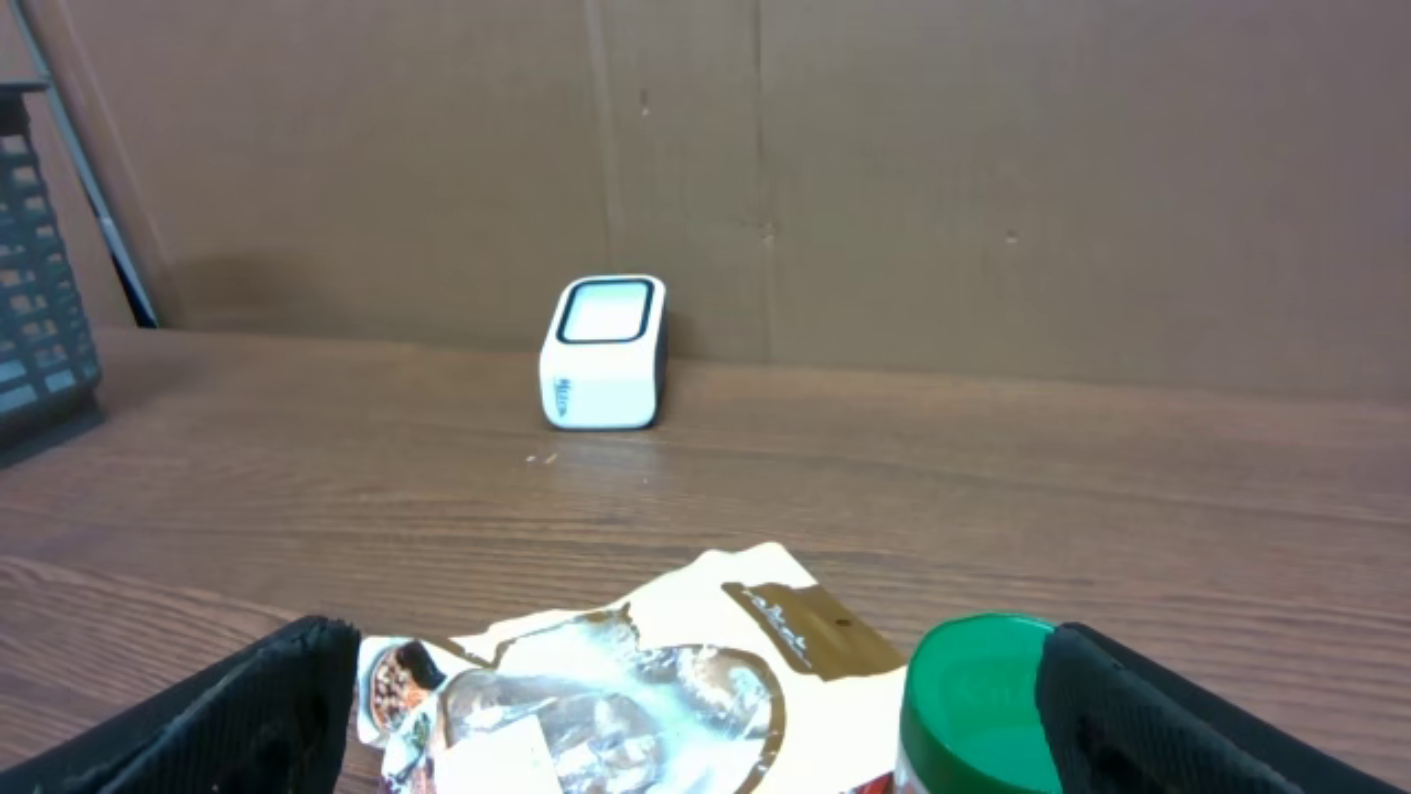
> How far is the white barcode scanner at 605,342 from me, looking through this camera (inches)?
I'd estimate 21.8 inches.
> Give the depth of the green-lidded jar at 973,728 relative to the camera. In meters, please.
The camera is 0.199 meters from the green-lidded jar at 973,728.
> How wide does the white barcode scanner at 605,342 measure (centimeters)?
Close to 9.6 centimeters.
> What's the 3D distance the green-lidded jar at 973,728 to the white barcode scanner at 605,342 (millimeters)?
Just about 407 millimeters.
